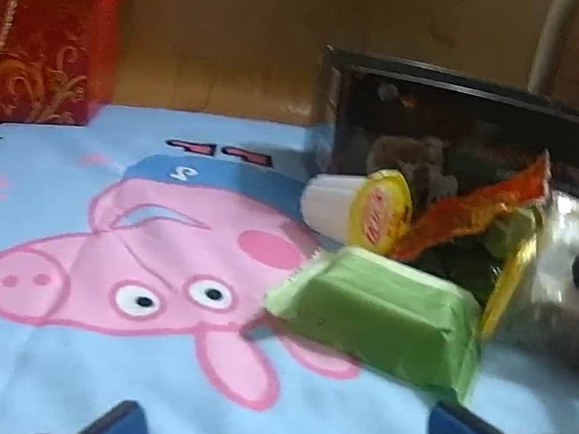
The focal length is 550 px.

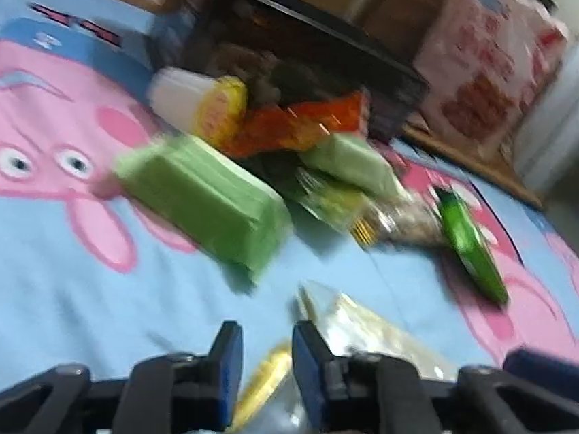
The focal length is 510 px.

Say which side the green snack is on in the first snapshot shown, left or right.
Right.

